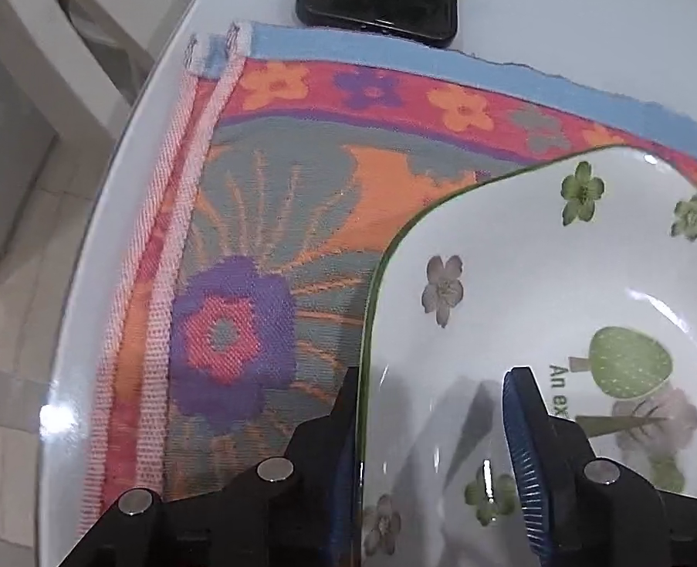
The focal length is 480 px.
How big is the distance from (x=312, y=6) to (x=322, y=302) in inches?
5.51

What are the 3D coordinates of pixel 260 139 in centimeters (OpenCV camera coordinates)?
(-3.1, -4.8, 15.6)

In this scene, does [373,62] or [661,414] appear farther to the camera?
[373,62]

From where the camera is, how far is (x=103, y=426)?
11.7cm

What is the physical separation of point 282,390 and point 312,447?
0.128 ft

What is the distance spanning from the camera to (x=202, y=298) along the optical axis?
132mm

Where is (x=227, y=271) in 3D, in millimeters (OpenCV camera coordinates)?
(-36, -3, 137)

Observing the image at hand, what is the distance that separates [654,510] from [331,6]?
21.9 centimetres

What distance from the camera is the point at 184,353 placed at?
0.413 ft

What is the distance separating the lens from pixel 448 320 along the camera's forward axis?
0.123m

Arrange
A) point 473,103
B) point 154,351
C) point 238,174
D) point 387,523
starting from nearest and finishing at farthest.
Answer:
point 387,523 → point 154,351 → point 238,174 → point 473,103

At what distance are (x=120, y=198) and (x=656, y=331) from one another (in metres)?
0.196

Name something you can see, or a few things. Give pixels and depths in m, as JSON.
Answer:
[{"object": "flowered cloth", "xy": [257, 238], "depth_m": 0.142}]

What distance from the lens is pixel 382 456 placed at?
9.9cm

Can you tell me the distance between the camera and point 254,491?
7.6 centimetres

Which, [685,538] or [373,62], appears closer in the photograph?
[685,538]

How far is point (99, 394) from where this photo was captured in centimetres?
12.1

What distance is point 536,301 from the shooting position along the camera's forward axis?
14.1 cm
